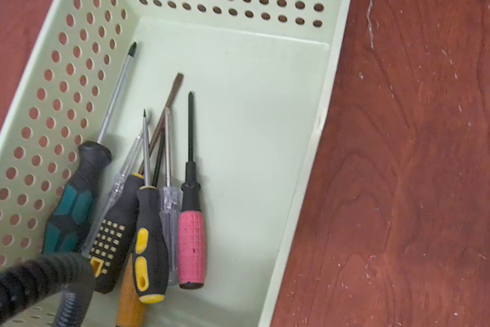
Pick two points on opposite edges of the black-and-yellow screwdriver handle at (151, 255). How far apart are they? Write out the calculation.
Actual size ≈ 8.5 cm
Opposite edges: (151, 186), (151, 303)
Size in the image = 303 - 186 = 117 px
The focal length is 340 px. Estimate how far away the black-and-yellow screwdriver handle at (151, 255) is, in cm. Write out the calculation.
Distance = focal length · actual size / size in the image = 340 · 8.5 / 117 = 24.7 cm
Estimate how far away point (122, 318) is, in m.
0.256
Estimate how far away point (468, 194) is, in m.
0.249
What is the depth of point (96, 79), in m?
0.300
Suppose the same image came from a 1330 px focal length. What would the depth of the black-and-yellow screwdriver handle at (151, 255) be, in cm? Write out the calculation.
Distance = focal length · actual size / size in the image = 1330 · 8.5 / 117 = 96.6 cm
